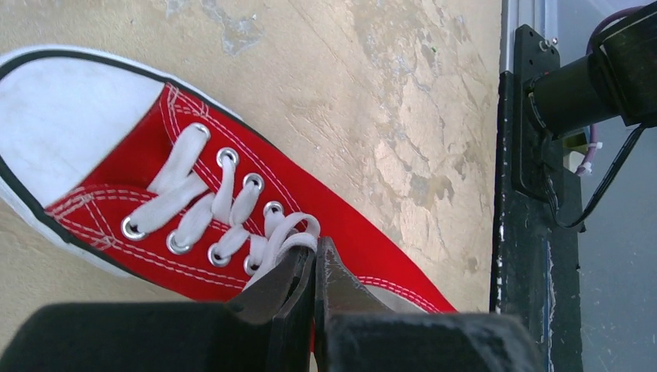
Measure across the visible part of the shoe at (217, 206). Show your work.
Actual size: about 7.9 cm
Endpoints: (183, 294), (248, 127)
Size in the image = sqrt((248 - 183)^2 + (294 - 127)^2) = 179 px
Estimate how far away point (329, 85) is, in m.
0.23
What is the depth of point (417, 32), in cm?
29.4
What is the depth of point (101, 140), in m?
0.12
